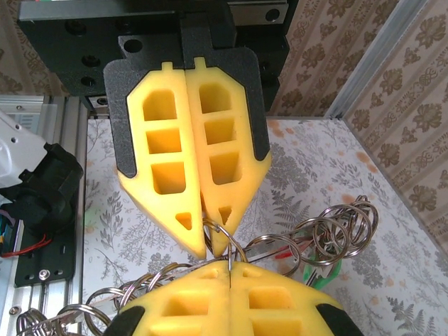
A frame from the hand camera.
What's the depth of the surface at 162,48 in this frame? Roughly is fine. 9 cm
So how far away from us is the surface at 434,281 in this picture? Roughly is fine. 55 cm
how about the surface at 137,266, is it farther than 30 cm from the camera Yes
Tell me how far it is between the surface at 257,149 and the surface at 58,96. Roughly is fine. 67 cm
